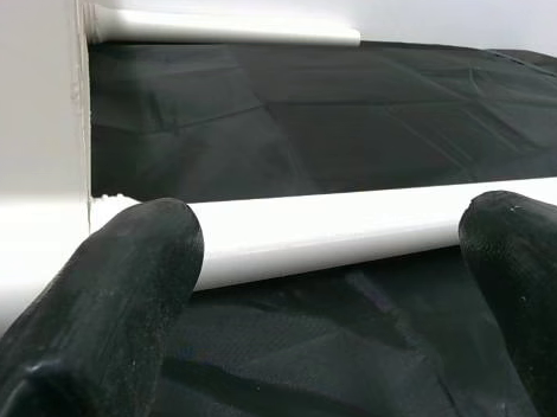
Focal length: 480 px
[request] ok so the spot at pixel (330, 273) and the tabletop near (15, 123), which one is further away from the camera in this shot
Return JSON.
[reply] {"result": "spot at pixel (330, 273)"}
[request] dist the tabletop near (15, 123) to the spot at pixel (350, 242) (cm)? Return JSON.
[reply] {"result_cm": 14.3}
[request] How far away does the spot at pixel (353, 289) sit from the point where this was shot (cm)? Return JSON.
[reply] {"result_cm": 20.9}
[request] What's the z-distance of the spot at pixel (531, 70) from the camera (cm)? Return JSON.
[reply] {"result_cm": 69.9}
